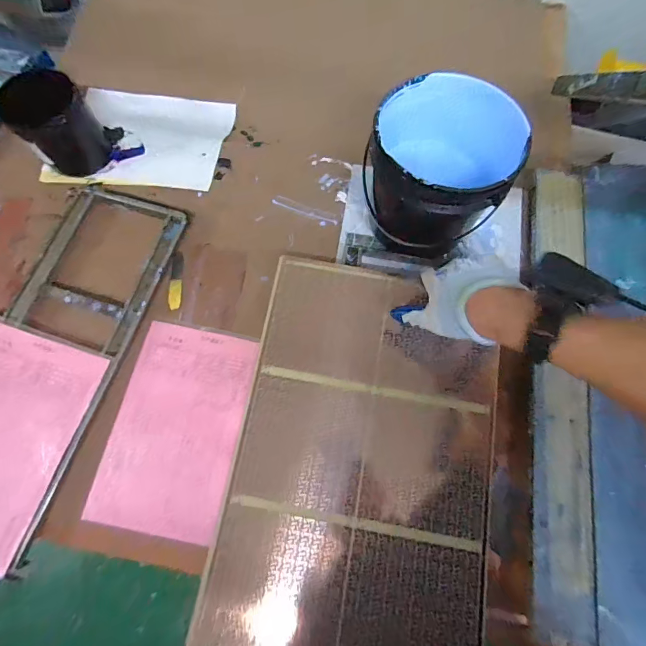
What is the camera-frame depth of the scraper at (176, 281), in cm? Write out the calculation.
Opposite edges: (177, 251), (174, 311)
True span across the line of sight ≈ 9.9 cm
Apparent span = sqrt((177 - 174)^2 + (311 - 251)^2) = 60 px
Focal length ≈ 380 px
Depth = focal length * true span / apparent span = 380 * 9.9 / 60 = 62.7 cm
